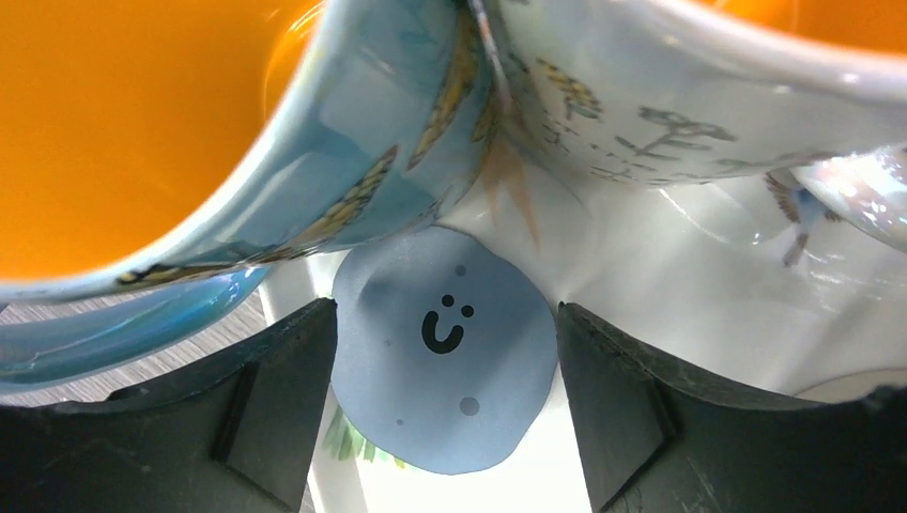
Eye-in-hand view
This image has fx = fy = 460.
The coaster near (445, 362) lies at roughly 6.4 in from the camera.
